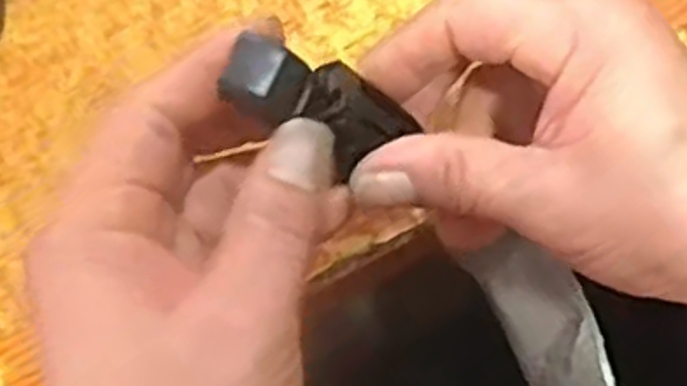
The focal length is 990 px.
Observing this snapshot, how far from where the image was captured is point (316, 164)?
26.4 centimetres

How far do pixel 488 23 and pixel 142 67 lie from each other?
16.3cm

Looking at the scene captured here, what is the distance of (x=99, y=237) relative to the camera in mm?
248

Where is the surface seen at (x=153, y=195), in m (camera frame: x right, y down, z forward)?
(-0.047, 0.001, 0.258)

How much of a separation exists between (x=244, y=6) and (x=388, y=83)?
121 millimetres

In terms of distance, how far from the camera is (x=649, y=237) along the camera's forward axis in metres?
0.249

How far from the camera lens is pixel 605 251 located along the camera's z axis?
25.4cm

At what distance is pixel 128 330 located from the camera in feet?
0.775

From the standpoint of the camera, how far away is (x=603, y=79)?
24.5 cm

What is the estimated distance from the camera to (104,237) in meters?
0.248

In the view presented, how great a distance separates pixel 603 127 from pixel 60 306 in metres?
0.138

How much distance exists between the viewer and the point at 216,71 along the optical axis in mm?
271

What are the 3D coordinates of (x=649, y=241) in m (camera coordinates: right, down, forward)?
(0.079, 0.012, 0.249)

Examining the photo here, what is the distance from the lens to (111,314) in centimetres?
23.9

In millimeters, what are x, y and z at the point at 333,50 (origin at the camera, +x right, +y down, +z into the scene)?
(-3, -53, 375)
